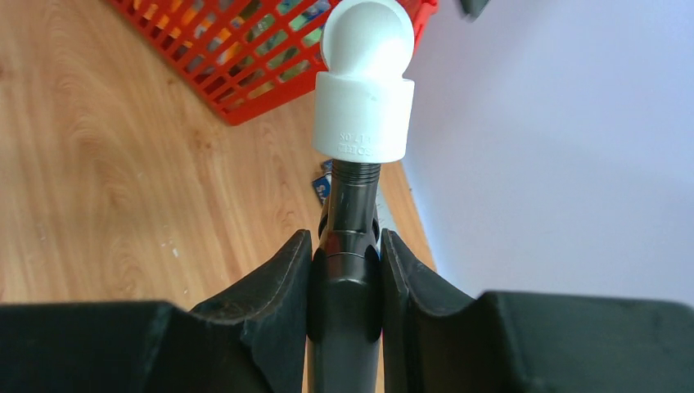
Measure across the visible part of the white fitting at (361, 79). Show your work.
Real size ~ 3.4 cm
Edges: (317, 77), (413, 83)
Apparent size = sqrt((413 - 317)**2 + (83 - 77)**2) = 96 px
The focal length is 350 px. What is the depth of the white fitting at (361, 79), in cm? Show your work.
Distance from the camera = focal length * real size / apparent size = 350 * 3.4 / 96 = 12.4 cm
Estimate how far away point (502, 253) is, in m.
0.655
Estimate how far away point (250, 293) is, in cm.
8.0
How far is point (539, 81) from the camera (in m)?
0.582
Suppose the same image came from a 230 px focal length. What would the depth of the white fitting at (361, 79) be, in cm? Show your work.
Distance from the camera = focal length * real size / apparent size = 230 * 3.4 / 96 = 8.1 cm
